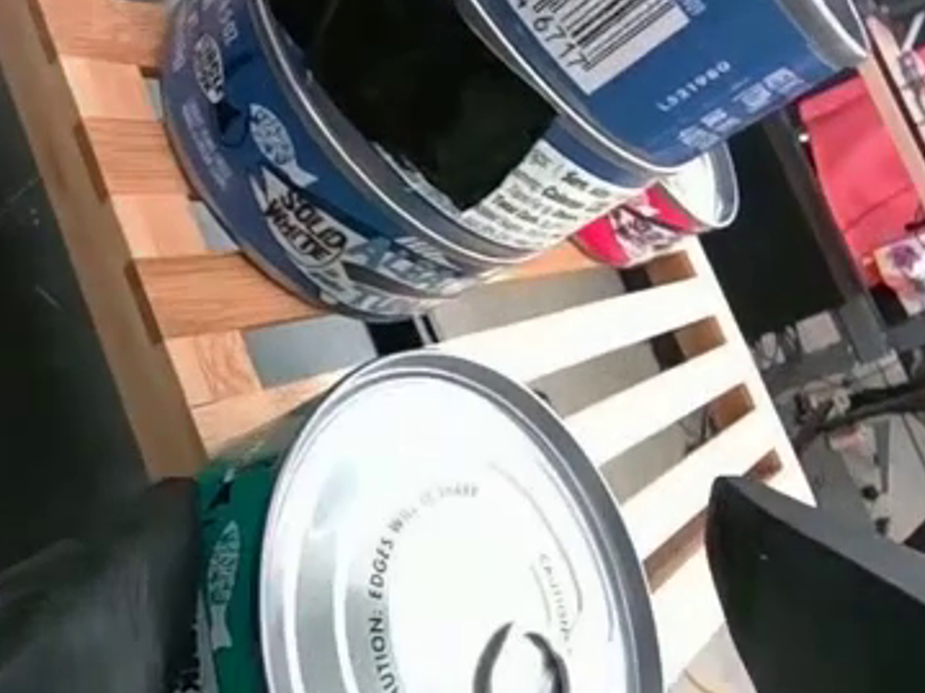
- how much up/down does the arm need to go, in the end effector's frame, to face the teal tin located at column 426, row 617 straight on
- Down 1.9 cm.
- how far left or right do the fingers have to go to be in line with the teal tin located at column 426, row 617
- Left 0.6 cm.
